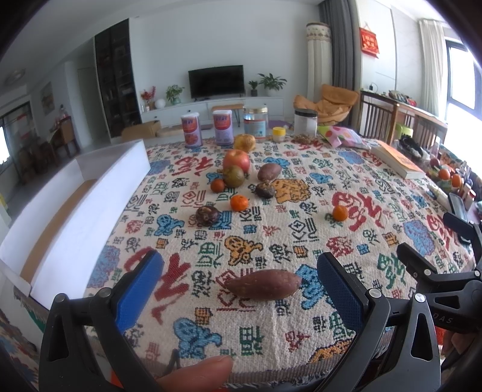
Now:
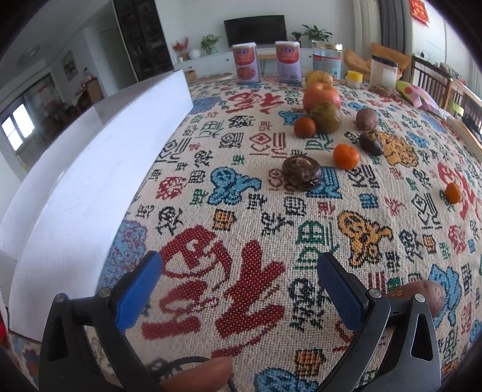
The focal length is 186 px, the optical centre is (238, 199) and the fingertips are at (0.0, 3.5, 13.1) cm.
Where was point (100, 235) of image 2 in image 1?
[89, 255]
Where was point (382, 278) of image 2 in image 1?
[251, 271]
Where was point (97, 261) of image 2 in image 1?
[88, 268]
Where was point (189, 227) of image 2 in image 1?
[143, 247]
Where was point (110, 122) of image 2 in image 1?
[96, 185]
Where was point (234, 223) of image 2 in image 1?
[167, 244]
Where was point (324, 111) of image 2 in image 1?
[229, 173]
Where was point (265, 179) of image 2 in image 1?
[186, 220]
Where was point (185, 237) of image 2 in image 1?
[141, 252]
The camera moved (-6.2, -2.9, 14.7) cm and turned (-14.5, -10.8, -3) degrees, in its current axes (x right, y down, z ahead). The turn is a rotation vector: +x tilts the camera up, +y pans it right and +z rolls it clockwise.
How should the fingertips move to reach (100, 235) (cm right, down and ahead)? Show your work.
Same point in image 1: (89, 255)
Lens distortion: too large to triangulate
Depth ≈ 16.3 cm
Right of the camera ≈ -15.5 cm
Down from the camera ≈ 4.1 cm
Offset = (right, down, depth) - fingertips = (-15.5, 4.1, 16.3) - (0.0, 3.5, 13.1) = (-15.5, 0.6, 3.2) cm
Between the fingers? no
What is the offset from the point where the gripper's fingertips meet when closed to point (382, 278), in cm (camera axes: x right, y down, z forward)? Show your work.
Same point in image 1: (251, 271)
Lens distortion: too large to triangulate
Depth ≈ 11.4 cm
Right of the camera ≈ 12.4 cm
Down from the camera ≈ 6.8 cm
Offset = (right, down, depth) - fingertips = (12.4, 6.8, 11.4) - (0.0, 3.5, 13.1) = (12.4, 3.3, -1.7) cm
Between the fingers? no
